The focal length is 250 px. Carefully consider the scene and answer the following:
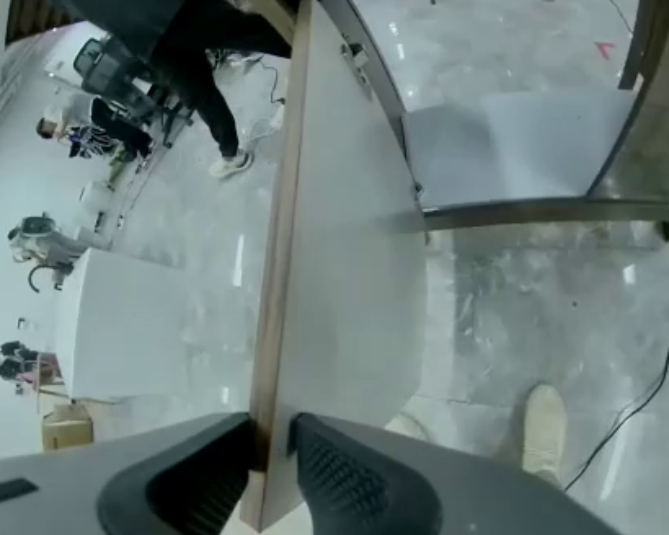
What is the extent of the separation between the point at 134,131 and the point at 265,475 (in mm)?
3134

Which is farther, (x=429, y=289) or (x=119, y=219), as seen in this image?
(x=119, y=219)

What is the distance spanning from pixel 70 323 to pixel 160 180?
1.621 metres

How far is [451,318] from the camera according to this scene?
658mm

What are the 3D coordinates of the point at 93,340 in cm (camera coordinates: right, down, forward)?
(-109.8, 31.7, 76.6)

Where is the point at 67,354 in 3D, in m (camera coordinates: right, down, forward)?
(-1.334, 0.420, 0.743)

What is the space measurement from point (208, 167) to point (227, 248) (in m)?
0.745

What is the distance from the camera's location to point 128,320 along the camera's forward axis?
3.059 feet

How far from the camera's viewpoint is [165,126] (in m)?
1.943

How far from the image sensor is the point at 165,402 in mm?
1134

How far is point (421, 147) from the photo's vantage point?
577 millimetres

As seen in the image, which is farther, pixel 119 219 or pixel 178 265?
pixel 119 219

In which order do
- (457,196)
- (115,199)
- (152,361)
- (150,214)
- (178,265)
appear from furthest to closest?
(115,199) > (150,214) > (178,265) > (152,361) > (457,196)

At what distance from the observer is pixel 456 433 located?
567mm

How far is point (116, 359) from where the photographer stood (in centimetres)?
84.4

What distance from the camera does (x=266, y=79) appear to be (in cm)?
143.0

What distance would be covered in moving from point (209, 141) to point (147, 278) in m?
1.124

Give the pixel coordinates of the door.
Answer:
(348, 247)
